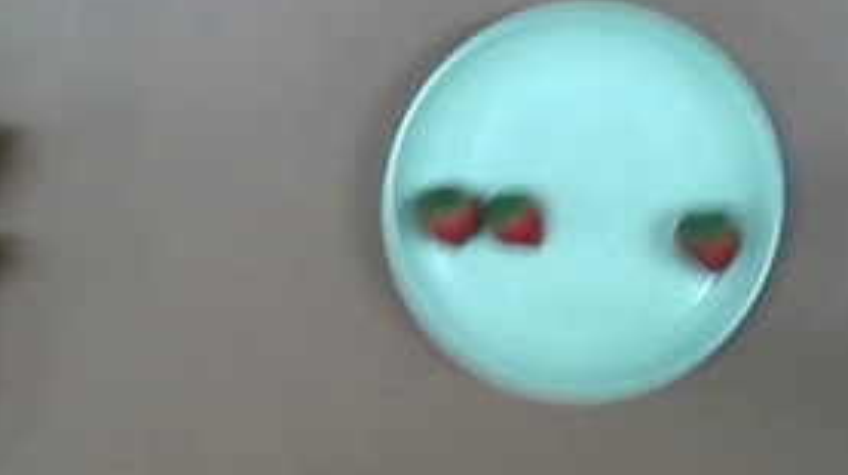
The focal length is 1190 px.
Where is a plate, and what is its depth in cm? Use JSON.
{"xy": [601, 105], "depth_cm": 61.3}
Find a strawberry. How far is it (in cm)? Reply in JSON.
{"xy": [708, 234], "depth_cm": 60.0}
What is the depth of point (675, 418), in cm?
62.9
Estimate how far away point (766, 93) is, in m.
0.612
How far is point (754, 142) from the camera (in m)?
0.595
